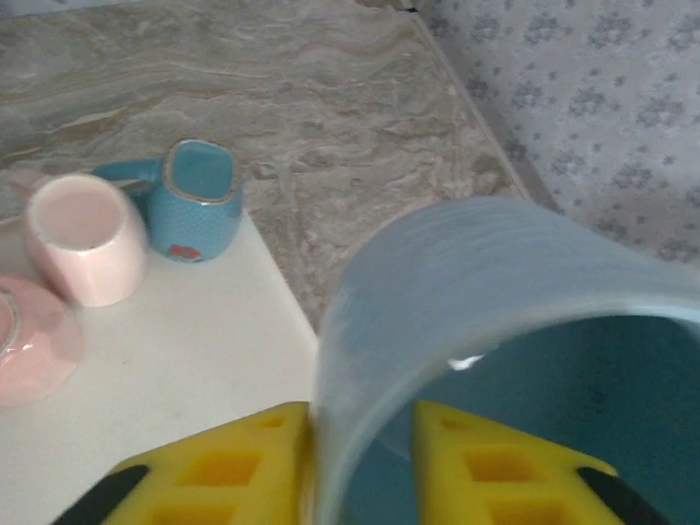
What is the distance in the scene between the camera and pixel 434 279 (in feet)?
0.271

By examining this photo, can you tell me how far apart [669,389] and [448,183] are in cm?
45.7

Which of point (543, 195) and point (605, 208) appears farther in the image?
point (543, 195)

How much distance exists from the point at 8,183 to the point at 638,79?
66.2 cm

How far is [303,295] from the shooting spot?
1.392 ft

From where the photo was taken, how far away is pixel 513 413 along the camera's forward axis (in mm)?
143

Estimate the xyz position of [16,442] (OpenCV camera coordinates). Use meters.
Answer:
(-0.238, 0.126, 0.299)

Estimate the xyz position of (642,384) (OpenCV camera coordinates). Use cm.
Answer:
(8.2, 3.5, 12.1)

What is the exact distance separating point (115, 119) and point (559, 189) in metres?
0.593

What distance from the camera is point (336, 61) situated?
0.525 meters

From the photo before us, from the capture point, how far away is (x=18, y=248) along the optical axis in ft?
1.081

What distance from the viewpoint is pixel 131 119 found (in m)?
0.398

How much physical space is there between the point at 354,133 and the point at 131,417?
36.8 centimetres

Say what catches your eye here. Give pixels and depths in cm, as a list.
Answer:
- small teal mug (199, 202): 29.6 cm

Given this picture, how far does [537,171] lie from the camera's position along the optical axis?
0.665 metres

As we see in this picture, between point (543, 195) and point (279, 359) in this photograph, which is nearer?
point (279, 359)

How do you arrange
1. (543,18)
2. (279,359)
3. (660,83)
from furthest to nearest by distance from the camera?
(543,18) → (660,83) → (279,359)

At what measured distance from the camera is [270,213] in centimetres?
43.3
